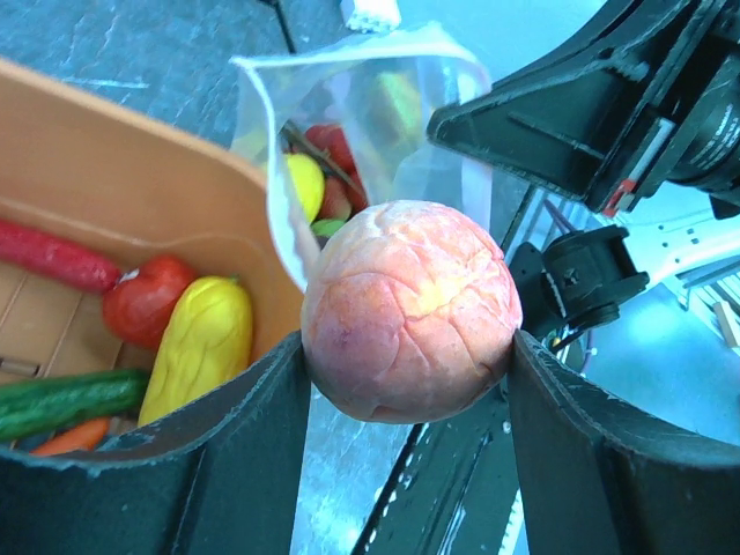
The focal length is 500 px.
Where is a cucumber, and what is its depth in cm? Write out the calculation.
Location: (5, 413)
Edges: (29, 381), (38, 432)
Size in pixels = √((38 − 29)² + (432 − 381)²) = 52 px
True size ≈ 2.8 cm
Depth = focal length × true size / size in pixels = 500 × 2.8 / 52 = 26.9 cm
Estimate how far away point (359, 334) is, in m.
0.116
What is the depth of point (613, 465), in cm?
5.3
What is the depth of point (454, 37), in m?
0.689
